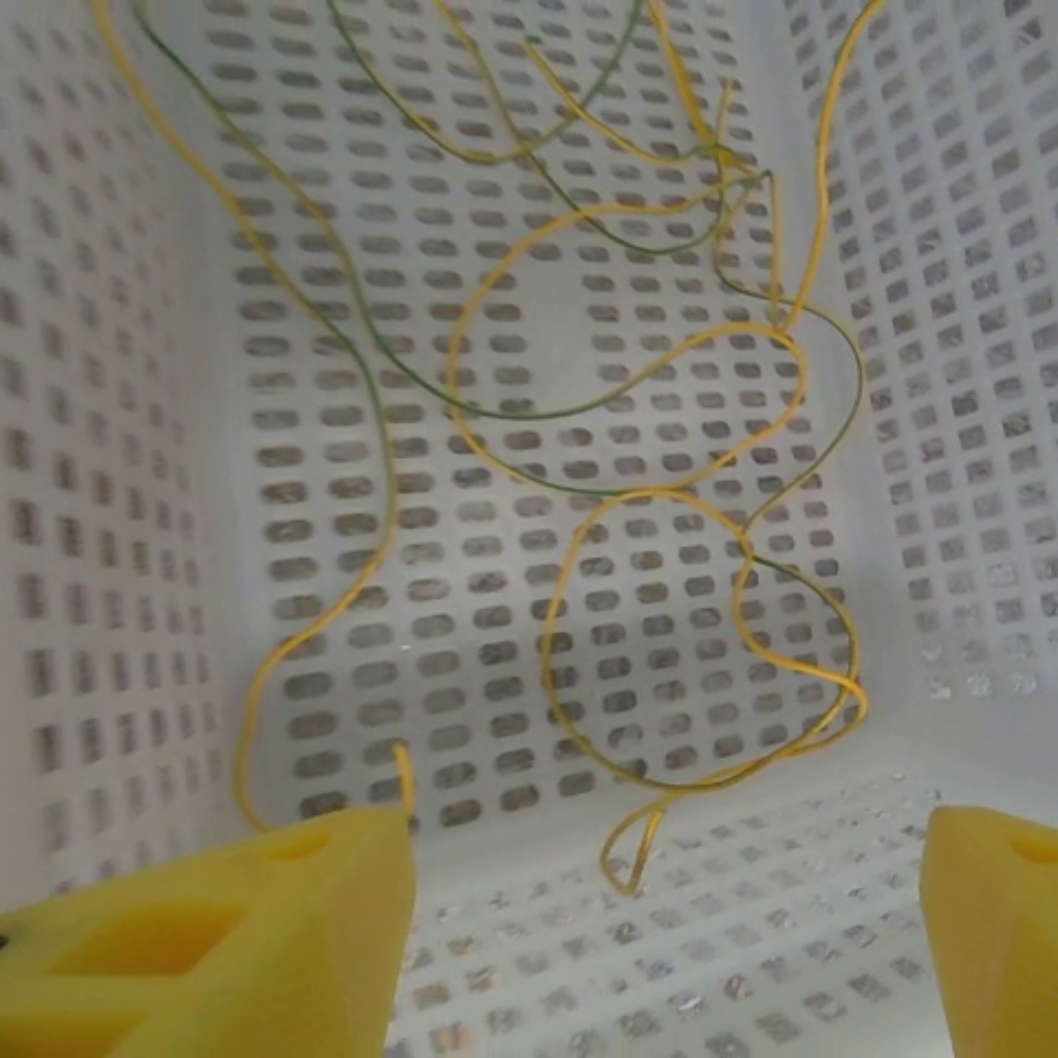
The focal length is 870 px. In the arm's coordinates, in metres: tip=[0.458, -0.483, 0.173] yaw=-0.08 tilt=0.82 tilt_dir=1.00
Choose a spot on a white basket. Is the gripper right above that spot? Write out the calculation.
White basket: at (162, 486)
Spot straight below the gripper: (413, 800)
Gap right in the image ≈ -0.061 m
Gap up in the image ≈ 0.064 m
Image right, in the arm's axes = (cos(yaw), sin(yaw)) = (cos(-0.08), sin(-0.08)) = (0.997, -0.080)
Image up, in the arm's axes = (-sin(yaw), cos(yaw)) = (0.080, 0.997)
Move = gap right × image right + gap up × image up = -0.061 × (0.997, -0.080) + 0.064 × (0.080, 0.997) = (-0.056, 0.069) m
Goal = tip + move = (0.458, -0.483) + (-0.056, 0.069) = (0.402, -0.414) m
Distance to move = √((-0.056)² + 0.069²) = 0.089 m
Lined up (within 0.02 m)? 0.089 ≥ 0.02, so no
